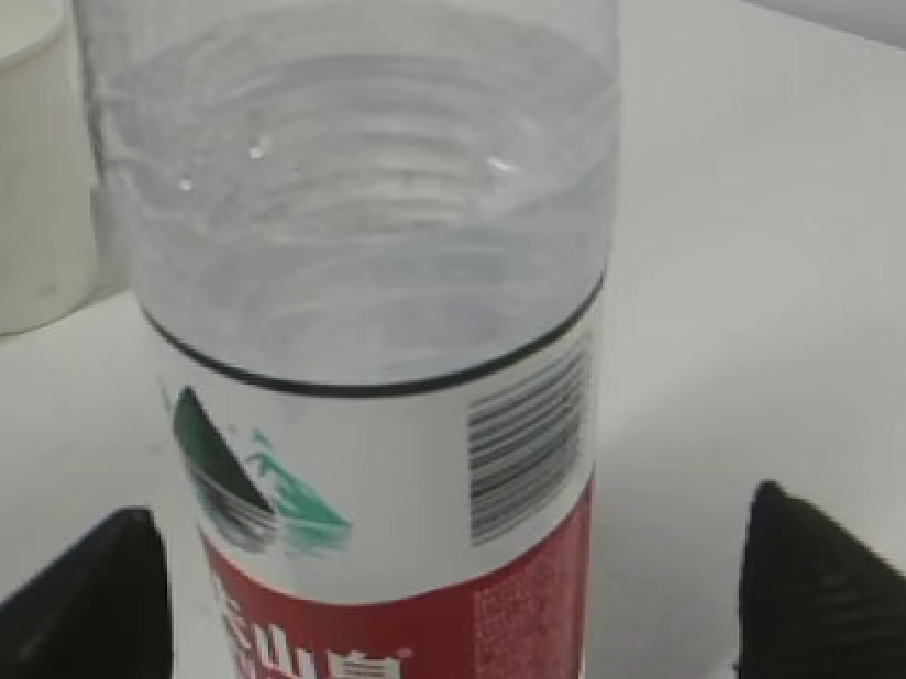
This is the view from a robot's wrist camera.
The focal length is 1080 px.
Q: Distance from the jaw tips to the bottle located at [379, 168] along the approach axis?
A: Approx. 0.015 m.
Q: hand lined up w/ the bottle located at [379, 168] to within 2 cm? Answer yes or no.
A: No.
